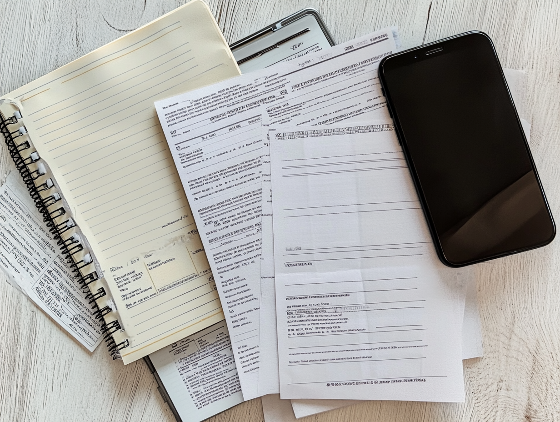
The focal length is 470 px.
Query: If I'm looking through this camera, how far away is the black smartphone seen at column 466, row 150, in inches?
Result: Approximately 11.7in.
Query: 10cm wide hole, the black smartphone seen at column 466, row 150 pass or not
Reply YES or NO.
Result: YES
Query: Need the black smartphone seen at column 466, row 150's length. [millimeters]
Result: It's about 142mm long.
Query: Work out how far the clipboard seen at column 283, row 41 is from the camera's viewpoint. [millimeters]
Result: Close to 312mm.
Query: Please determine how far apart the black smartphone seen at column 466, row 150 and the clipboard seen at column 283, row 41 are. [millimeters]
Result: Just about 138mm.
